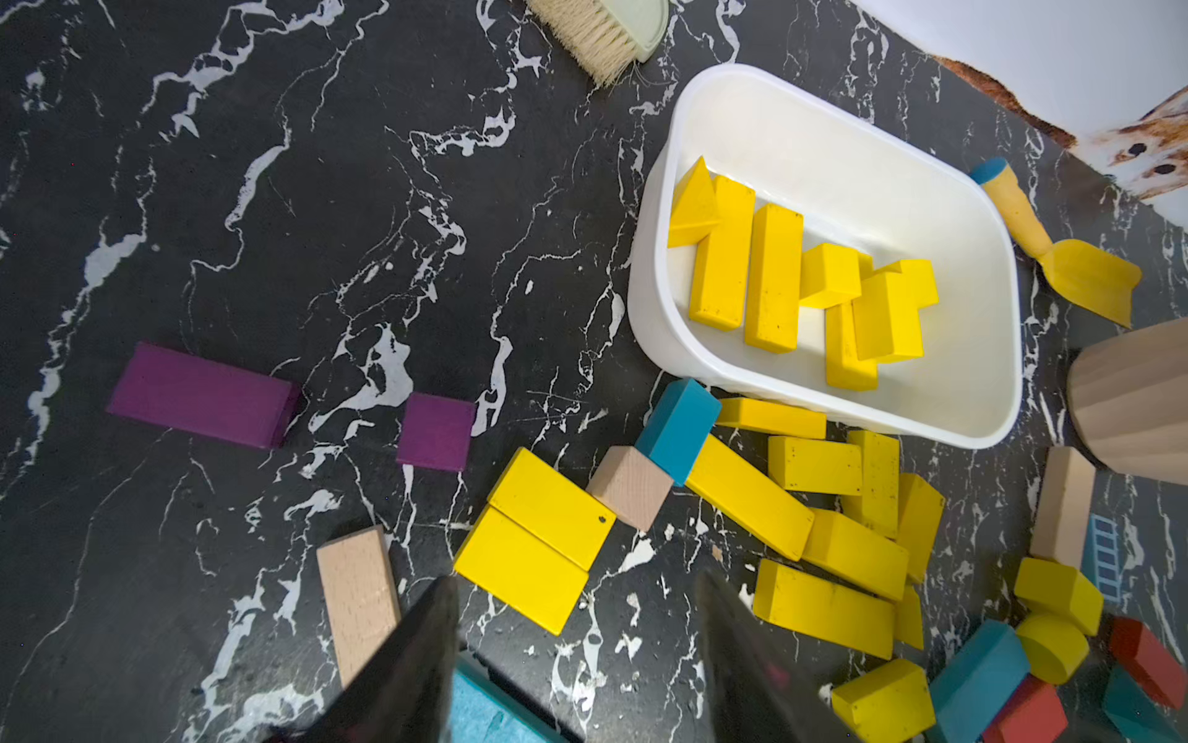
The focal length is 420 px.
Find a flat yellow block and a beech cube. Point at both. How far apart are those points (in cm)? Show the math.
Flat yellow block: pixel (533, 540), depth ≈ 20.2 cm
Beech cube: pixel (630, 490), depth ≈ 20.5 cm
Difference in the image plane ≈ 5.2 cm
Depth difference = 20.5 − 20.2 = 0.3 cm
Straight-line distance = √(difference in the image plane² + depth difference²) = √(5.2² + 0.3²) = 5.2 cm
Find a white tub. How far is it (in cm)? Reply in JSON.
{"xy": [836, 160], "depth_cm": 26.0}
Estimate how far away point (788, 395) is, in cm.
19.6
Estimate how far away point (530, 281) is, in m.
0.239
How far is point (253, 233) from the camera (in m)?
0.203
